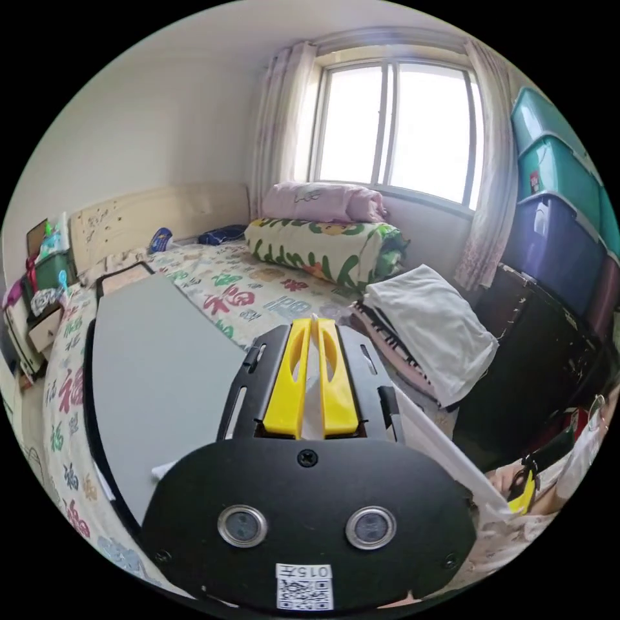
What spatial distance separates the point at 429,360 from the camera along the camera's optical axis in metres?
0.480

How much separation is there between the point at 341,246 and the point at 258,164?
2011 mm

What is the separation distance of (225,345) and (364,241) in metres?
0.848

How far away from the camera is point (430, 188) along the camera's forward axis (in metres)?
1.246

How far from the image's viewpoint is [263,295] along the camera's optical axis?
3.104 feet

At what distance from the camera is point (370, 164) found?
150.8 cm

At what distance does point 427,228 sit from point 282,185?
1.301m

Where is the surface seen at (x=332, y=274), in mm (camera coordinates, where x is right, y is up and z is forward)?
(118, 258, 1064)

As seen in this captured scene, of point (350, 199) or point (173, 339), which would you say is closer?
point (173, 339)

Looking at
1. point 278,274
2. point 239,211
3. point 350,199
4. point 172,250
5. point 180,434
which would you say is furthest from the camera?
point 239,211

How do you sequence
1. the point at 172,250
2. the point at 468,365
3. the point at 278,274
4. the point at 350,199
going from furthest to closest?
1. the point at 172,250
2. the point at 278,274
3. the point at 350,199
4. the point at 468,365

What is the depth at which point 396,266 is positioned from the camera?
1097 mm

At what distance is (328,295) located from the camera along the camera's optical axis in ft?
3.380

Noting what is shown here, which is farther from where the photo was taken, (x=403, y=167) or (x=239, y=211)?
(x=239, y=211)

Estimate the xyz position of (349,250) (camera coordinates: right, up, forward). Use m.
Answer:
(0.202, 0.366, 0.953)

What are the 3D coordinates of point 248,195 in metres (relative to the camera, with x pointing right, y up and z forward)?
(-1.024, 1.922, 2.381)

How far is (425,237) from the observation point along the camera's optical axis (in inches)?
49.11

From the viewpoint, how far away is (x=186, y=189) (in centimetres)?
167.1

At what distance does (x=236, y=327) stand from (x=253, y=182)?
2.348 metres

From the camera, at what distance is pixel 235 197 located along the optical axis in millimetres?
2255

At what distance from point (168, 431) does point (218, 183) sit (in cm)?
292.7

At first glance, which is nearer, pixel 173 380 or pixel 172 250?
pixel 173 380

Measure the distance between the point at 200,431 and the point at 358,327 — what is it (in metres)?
0.625
